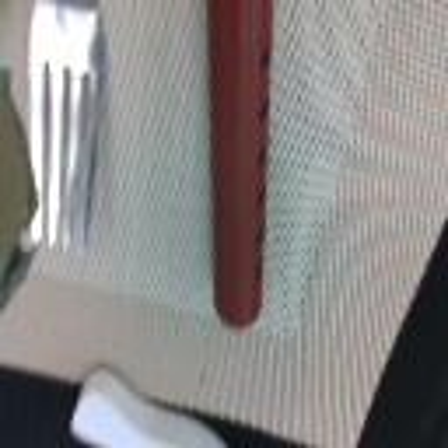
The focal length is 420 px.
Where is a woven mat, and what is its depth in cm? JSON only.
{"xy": [351, 229], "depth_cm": 17.2}
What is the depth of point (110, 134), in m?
0.155
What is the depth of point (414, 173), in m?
0.165
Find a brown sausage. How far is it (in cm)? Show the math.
Location: (239, 159)
Edge pixels: (211, 164), (264, 164)
Apparent size = 264 - 211 = 53 px
True size ~ 1.9 cm
Depth = focal length * true size / apparent size = 420 * 1.9 / 53 = 15.1 cm
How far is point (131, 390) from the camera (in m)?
0.198
